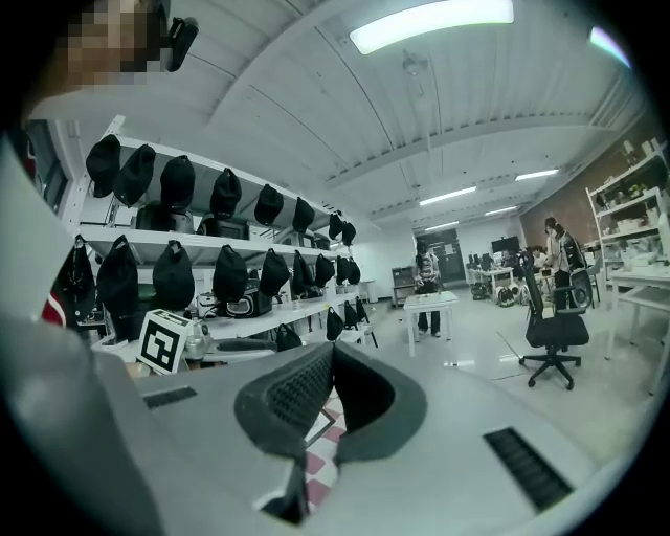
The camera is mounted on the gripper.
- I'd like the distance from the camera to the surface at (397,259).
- Roughly 438.7 cm.
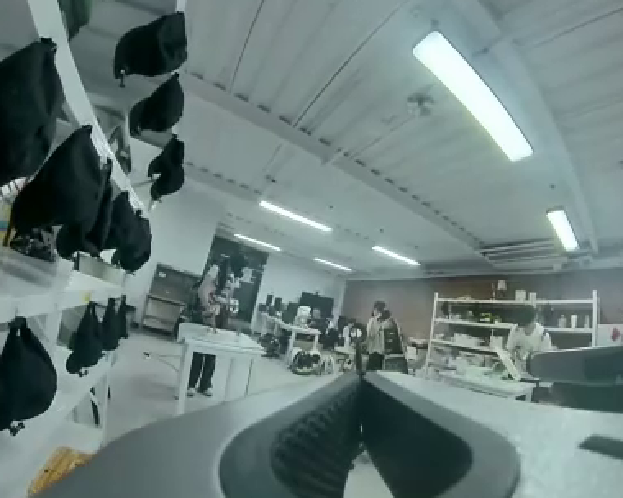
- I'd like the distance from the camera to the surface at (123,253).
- Roughly 97.6 cm.
